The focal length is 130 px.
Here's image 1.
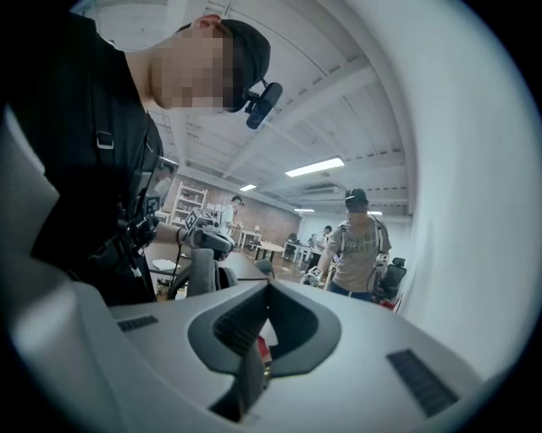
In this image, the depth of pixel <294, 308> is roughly 71mm.
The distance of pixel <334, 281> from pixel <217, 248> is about 1215mm.
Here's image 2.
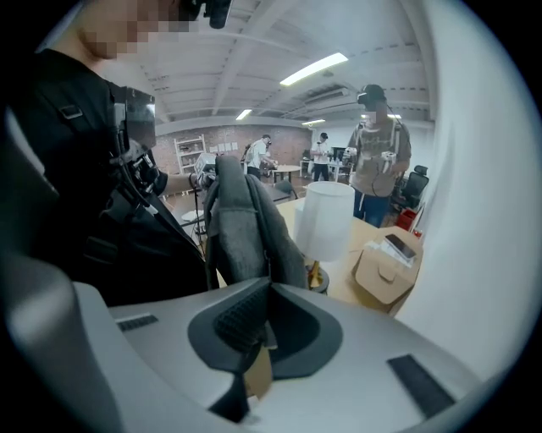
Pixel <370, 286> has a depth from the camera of 308mm.
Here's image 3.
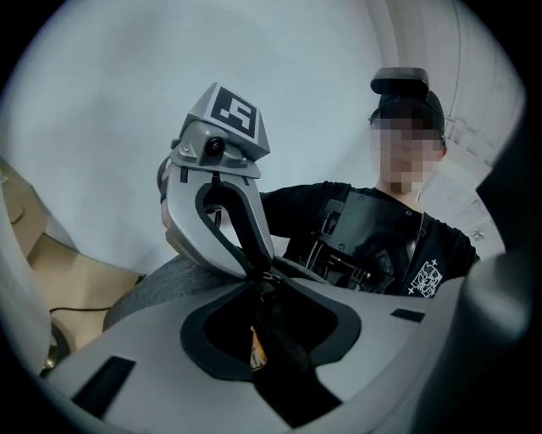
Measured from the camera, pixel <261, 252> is 114mm away.
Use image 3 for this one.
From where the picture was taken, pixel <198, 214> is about 100mm away.
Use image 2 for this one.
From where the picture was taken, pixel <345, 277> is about 468mm away.
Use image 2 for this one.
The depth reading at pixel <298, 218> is 570mm.
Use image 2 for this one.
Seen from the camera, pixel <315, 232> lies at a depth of 299mm.
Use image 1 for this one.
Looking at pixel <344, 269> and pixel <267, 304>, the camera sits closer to pixel <267, 304>.
